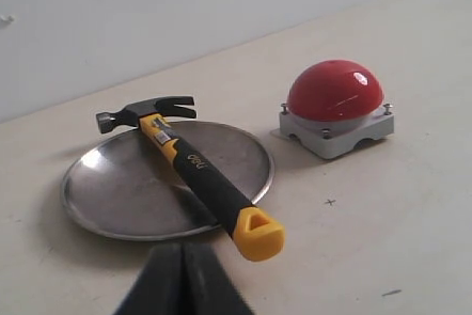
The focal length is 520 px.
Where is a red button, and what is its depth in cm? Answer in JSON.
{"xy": [335, 91], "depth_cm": 50.6}
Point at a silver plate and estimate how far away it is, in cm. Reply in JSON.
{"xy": [122, 192], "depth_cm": 50.7}
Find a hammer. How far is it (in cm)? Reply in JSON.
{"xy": [257, 235], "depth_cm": 35.8}
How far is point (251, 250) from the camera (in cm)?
36.3
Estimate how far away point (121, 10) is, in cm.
71.8
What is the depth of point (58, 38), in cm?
69.3
